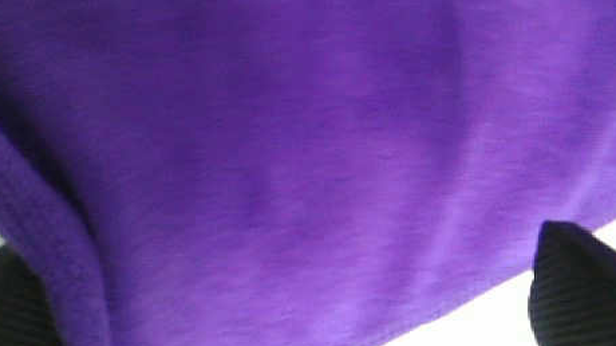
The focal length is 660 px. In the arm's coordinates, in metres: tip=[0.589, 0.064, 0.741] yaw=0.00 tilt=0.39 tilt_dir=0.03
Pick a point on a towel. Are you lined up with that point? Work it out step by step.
Towel: pixel (304, 47)
Going straight down, the gripper lands at: (277, 241)
Error right in the picture ≈ 0.006 m
Error up in the picture ≈ 0.038 m
Picture right, in the arm's axes = (cos(yaw), sin(yaw)) = (cos(0.00), sin(0.00)) = (1.000, 0.000)
Picture up, in the arm's axes = (-sin(yaw), cos(yaw)) = (0.000, 1.000)
Move = error right * picture right + error up * picture up = 0.006 * (1.000, 0.000) + 0.038 * (0.000, 1.000) = (0.006, 0.038) m
Target = tip + move = (0.589, 0.064) + (0.006, 0.038) = (0.595, 0.102) m
Distance to move = sqrt(0.006^2 + 0.038^2) = 0.038 m
Lined up (within 0.02 m)? 0.038 >= 0.02, so no
